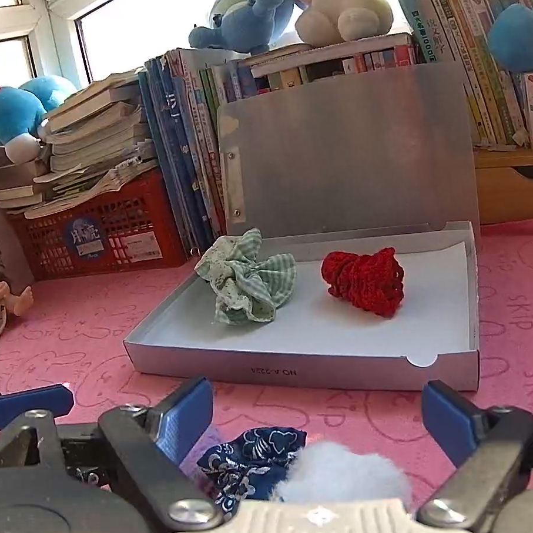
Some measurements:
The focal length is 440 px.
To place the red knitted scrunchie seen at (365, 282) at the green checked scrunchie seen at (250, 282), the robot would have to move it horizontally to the left in the image.
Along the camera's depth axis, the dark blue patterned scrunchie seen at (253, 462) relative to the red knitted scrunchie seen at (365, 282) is closer.
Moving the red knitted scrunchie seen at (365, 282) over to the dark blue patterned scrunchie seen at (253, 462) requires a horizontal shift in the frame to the left.
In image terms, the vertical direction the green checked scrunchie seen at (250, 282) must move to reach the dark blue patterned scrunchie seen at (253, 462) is down.
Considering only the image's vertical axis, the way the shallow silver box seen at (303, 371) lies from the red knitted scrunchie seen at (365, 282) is down.
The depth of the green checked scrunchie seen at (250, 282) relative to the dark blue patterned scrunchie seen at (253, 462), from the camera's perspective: farther.
